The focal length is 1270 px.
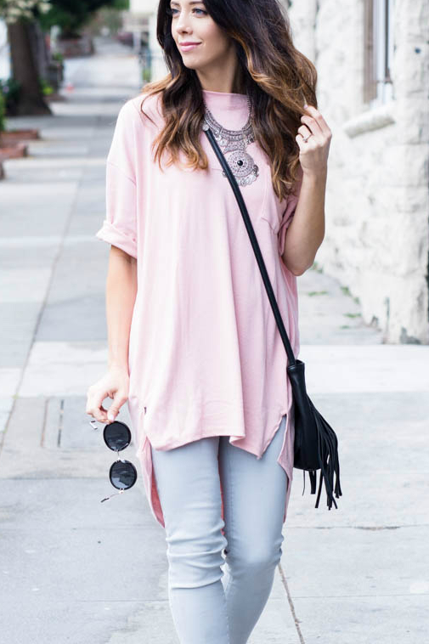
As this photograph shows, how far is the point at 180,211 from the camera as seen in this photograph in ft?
9.39

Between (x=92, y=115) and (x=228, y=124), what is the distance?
110 ft

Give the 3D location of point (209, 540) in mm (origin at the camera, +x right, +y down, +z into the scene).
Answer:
(-11, 488, 2825)

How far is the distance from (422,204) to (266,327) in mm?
5669

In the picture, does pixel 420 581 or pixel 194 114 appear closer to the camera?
pixel 194 114

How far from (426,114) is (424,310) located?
1.28 meters

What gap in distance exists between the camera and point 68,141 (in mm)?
27637

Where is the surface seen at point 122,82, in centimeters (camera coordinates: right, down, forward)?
(-414, -1079, 5776)

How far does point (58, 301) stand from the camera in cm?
1050

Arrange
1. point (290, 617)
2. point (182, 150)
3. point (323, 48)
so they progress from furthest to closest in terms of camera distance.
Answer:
1. point (323, 48)
2. point (290, 617)
3. point (182, 150)

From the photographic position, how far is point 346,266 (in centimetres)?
1104

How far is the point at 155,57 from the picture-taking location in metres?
37.9

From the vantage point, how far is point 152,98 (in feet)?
9.80

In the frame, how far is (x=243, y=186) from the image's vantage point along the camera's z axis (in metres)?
2.90

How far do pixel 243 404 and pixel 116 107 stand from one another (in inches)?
1490

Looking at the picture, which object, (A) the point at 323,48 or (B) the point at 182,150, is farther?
(A) the point at 323,48

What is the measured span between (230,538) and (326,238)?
9.10 m

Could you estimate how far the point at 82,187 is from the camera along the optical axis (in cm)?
1919

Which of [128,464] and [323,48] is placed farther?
[323,48]

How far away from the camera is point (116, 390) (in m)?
2.99

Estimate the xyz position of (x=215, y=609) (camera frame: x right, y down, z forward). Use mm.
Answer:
(2, 653, 2868)

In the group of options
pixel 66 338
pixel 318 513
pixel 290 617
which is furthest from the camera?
pixel 66 338

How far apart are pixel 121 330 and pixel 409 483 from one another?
2786mm
